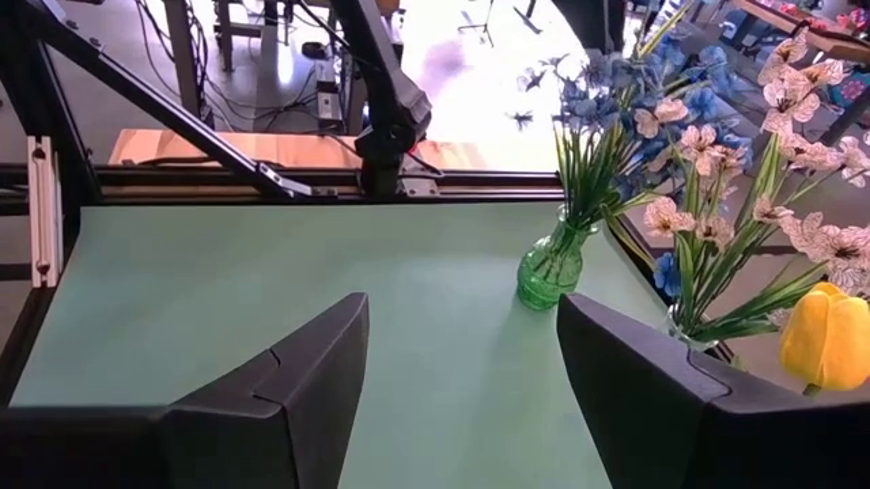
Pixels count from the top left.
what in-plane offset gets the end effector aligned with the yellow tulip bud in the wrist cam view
Go 15.3 centimeters right and 4.5 centimeters down.

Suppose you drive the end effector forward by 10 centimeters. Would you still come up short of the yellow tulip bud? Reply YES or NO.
NO

